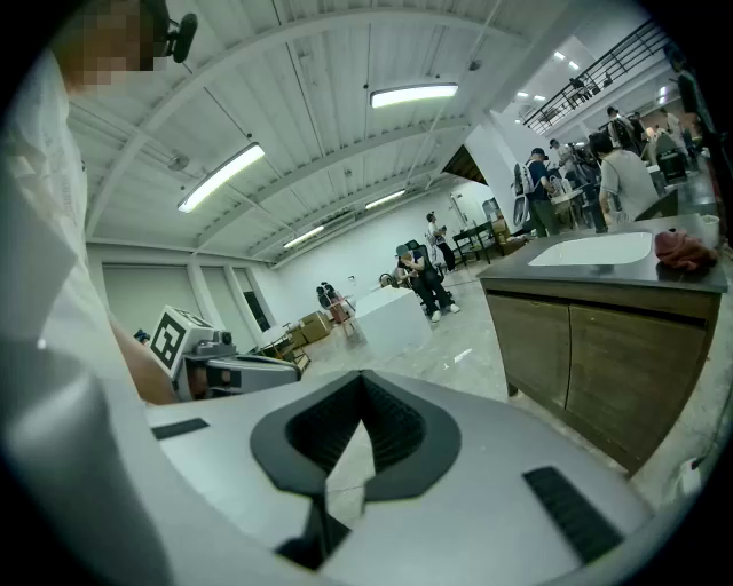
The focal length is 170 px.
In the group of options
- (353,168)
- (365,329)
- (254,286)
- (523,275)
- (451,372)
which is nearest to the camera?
(523,275)

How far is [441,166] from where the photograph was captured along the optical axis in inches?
155.88

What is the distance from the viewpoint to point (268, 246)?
401.3 centimetres

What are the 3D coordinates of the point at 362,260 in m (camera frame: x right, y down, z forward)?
(-0.053, -0.696, 4.512)

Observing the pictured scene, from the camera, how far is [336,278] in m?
4.519

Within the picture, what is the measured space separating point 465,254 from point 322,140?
4.449 m

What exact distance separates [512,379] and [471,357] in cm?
59.3

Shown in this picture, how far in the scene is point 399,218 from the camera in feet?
14.750

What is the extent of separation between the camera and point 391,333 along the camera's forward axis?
1.994 meters

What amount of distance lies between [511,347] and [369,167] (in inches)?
150.25

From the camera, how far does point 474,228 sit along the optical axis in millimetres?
3431

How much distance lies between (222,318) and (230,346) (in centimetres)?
366.3

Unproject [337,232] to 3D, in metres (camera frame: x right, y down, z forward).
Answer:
(-0.725, -1.441, 4.483)

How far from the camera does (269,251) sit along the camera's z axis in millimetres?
4323

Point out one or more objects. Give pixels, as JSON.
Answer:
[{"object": "doors", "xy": [597, 366]}]

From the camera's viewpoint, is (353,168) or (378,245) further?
(378,245)

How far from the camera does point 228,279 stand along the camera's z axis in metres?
3.338

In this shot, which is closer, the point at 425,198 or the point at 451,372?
the point at 451,372
